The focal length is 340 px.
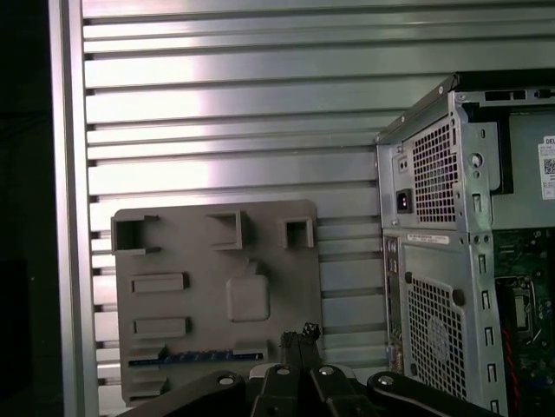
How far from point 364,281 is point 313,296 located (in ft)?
0.195

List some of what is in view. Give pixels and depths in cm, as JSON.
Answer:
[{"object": "grey plastic tray", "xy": [217, 260], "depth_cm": 36.9}]

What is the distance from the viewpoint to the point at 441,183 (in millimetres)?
265

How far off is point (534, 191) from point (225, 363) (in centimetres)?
31.1

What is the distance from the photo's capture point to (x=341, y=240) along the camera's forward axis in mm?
381

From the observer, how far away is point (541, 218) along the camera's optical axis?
226 millimetres

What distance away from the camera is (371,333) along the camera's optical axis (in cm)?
37.7

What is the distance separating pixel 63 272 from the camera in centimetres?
37.1

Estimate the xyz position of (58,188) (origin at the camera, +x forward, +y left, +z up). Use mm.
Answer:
(373, 240, 26)

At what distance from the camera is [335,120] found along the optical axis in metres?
0.384

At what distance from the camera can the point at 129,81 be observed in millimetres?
381

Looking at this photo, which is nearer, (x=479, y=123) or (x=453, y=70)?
(x=479, y=123)

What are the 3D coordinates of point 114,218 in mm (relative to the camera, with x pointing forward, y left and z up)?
(330, 158, -6)

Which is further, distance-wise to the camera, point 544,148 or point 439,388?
point 439,388

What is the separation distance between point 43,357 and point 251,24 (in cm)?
131.2

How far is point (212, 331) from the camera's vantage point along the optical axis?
1.202 feet

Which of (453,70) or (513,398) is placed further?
(453,70)

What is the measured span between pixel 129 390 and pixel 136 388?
0.011 metres
